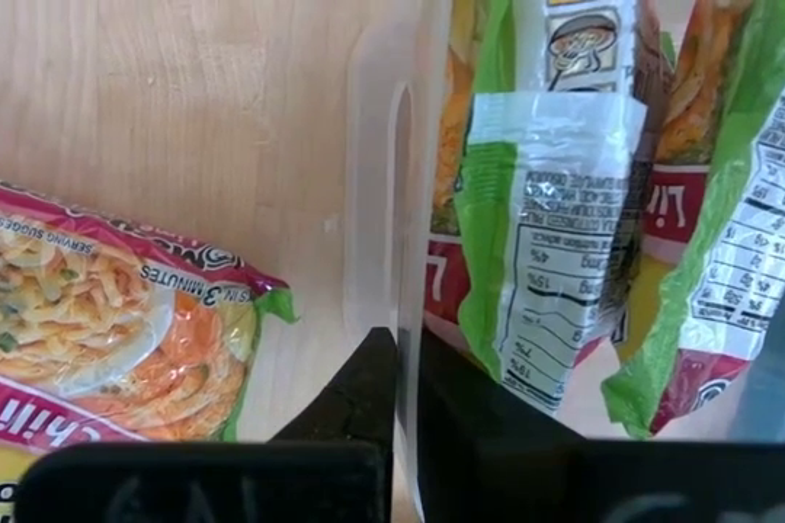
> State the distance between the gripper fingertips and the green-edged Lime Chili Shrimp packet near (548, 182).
Something like 0.050 metres.
